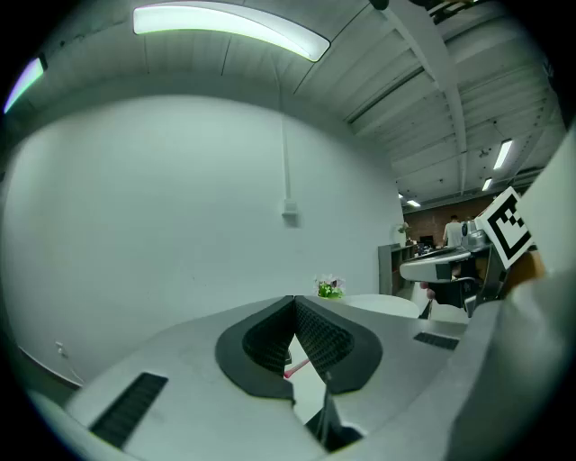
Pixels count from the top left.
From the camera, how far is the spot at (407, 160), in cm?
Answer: 183.7 cm
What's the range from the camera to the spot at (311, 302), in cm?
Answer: 9.4 cm
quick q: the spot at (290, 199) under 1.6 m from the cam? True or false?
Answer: true
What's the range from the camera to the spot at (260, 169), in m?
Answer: 0.761 m
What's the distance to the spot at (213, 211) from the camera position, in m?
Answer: 0.625 m
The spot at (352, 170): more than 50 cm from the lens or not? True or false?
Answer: true
